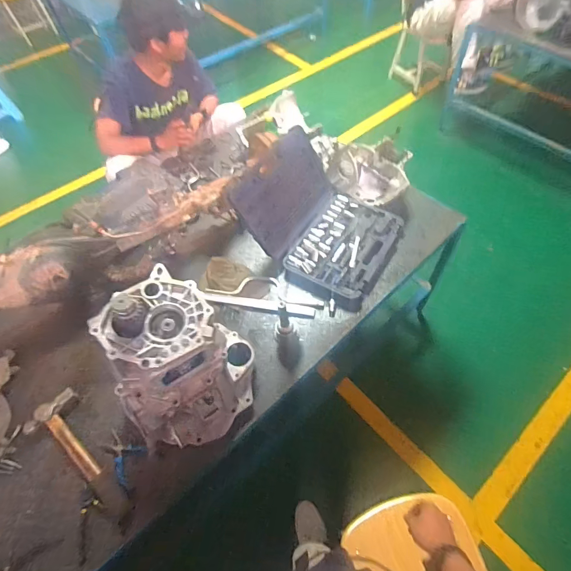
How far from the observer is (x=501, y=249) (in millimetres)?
1971

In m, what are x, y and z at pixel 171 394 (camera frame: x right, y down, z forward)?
(-0.223, 0.214, 0.702)

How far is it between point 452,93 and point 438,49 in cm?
34.4

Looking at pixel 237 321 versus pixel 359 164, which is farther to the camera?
pixel 359 164

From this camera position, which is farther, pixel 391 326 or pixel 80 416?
pixel 391 326

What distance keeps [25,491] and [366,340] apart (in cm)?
115.4

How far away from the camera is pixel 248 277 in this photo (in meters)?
1.133

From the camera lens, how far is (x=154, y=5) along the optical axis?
1224mm

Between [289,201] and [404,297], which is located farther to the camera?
[404,297]

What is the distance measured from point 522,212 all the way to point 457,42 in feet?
3.544

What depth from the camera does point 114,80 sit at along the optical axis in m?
1.314

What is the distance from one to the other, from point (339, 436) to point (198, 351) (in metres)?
1.036

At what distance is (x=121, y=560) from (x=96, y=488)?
15.8 cm

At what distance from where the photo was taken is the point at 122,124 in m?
1.401

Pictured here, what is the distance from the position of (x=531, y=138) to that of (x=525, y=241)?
615mm

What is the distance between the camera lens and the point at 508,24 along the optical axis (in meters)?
1.892

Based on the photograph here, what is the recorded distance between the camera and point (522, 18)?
1.747 m

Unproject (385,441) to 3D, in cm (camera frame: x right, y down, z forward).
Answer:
(40.8, 63.3, 141.6)

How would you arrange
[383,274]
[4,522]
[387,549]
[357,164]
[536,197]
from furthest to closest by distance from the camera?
[536,197]
[357,164]
[383,274]
[387,549]
[4,522]

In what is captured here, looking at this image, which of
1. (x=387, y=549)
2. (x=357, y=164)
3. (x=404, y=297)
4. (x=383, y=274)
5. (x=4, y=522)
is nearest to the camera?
(x=4, y=522)

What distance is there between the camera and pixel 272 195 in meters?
1.102

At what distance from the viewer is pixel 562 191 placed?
194.1cm

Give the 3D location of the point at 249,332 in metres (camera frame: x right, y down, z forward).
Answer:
(-0.103, 0.137, 1.029)
